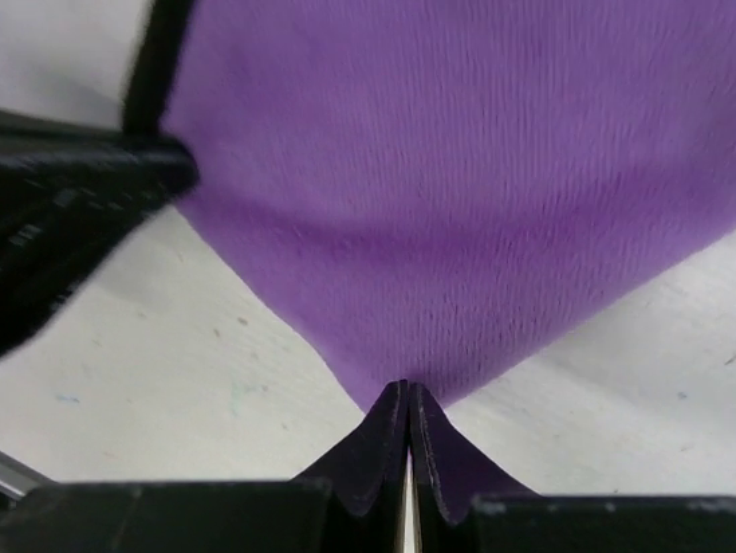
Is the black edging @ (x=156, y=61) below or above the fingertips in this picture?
above
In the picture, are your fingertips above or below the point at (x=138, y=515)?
above
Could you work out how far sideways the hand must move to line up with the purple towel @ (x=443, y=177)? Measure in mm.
right 10 millimeters
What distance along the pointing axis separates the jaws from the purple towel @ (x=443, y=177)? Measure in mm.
roughly 45 millimeters
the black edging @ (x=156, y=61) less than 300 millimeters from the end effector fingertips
yes
